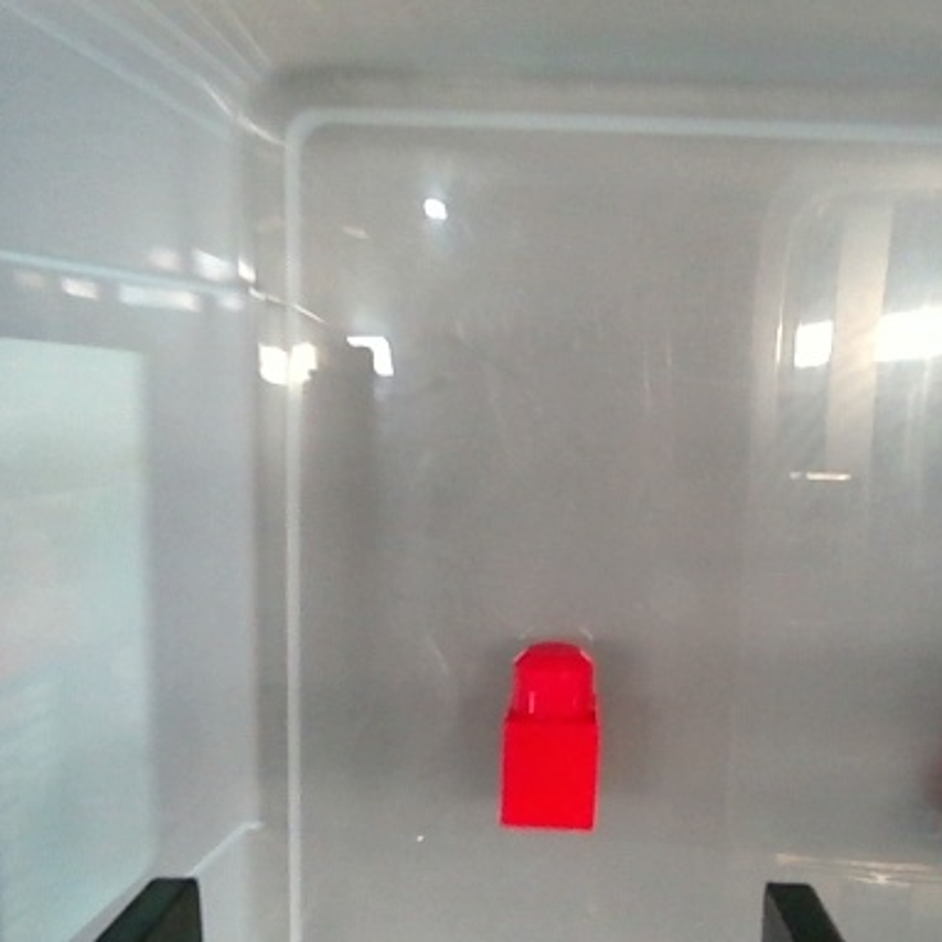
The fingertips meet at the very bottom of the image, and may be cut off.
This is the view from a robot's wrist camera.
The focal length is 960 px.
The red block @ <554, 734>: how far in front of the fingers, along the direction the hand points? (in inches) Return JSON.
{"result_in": 5.1}
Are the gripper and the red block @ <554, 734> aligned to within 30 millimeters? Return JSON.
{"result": true}
